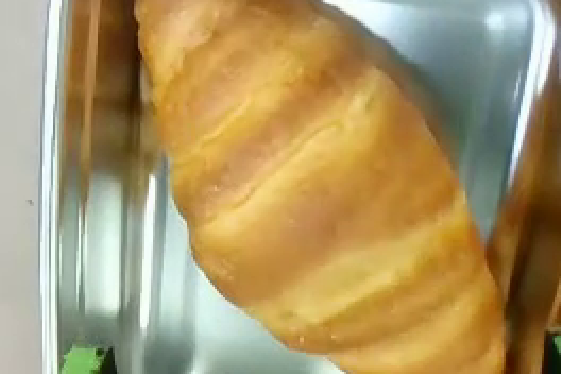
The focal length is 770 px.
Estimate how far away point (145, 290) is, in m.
0.229
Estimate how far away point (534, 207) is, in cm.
20.2
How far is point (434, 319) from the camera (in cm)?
18.3
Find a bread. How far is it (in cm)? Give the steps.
Pixel: (315, 183)
Edges: (188, 222), (430, 133)
Span in the image = sqrt((430 - 188)^2 + (222 - 133)^2) = 258 px
Real span: about 6.2 cm
Depth = focal length * real span / span in the image = 770 * 6.2 / 258 = 18.5 cm
